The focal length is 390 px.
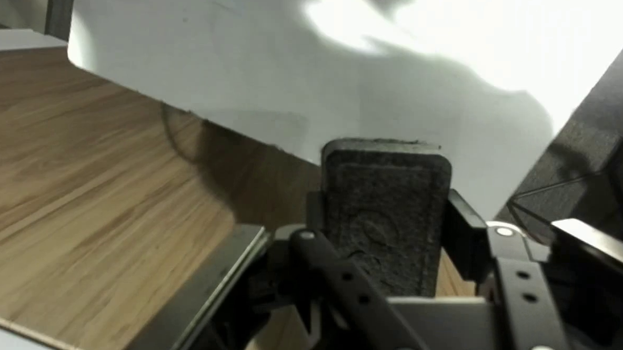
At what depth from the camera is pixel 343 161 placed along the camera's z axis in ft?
0.518

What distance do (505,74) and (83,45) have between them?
0.843 feet

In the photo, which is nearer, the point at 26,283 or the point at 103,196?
the point at 26,283

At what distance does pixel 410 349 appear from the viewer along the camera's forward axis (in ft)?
0.233

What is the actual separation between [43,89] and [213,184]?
43.7 centimetres

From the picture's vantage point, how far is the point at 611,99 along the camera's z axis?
0.266 meters

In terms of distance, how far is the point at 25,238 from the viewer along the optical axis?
458mm

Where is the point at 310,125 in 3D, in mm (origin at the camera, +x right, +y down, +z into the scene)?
(-1, -31, 240)

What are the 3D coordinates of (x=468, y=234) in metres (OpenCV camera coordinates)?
(0.055, 0.021, 0.135)

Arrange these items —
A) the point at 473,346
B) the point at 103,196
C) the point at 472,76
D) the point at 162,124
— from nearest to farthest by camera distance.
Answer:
1. the point at 473,346
2. the point at 472,76
3. the point at 103,196
4. the point at 162,124

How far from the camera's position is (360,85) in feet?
0.752

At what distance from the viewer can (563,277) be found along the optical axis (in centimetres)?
11.3

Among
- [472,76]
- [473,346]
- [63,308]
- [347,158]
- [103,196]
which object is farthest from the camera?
[103,196]

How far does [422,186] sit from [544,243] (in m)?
1.245

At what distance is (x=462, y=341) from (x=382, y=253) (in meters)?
0.081

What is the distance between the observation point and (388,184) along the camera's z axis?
160 mm

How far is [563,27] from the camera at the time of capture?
0.202 metres

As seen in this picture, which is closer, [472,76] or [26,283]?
[472,76]

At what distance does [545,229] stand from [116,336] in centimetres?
127.1

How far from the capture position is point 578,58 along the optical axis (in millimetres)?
206

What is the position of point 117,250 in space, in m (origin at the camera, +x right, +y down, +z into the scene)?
(-0.247, 0.096, 0.495)

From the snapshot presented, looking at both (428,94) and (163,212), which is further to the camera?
(163,212)
